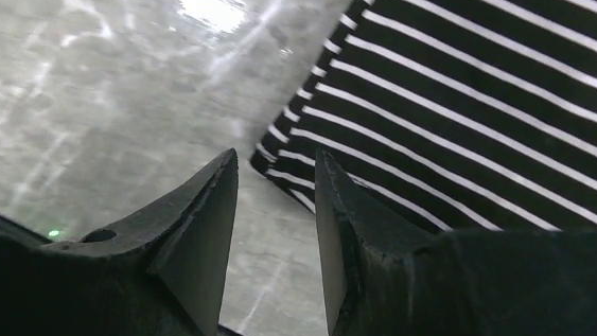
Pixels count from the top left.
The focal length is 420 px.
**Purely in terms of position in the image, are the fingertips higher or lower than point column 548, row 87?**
Lower.

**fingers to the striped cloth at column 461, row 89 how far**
7.0 centimeters.

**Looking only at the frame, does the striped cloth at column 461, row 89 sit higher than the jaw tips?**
Yes.

